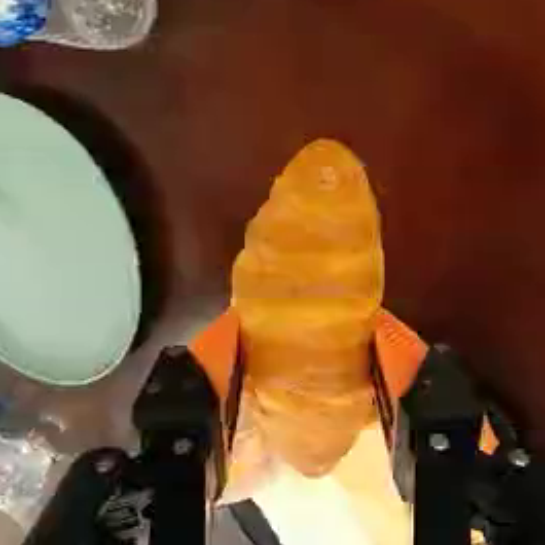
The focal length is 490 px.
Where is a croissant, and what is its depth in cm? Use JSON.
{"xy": [307, 274], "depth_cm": 16.3}
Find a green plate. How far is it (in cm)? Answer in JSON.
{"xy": [19, 221], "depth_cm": 41.7}
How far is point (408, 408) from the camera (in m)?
0.14
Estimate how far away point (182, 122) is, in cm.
33.4
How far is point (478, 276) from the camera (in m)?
0.29
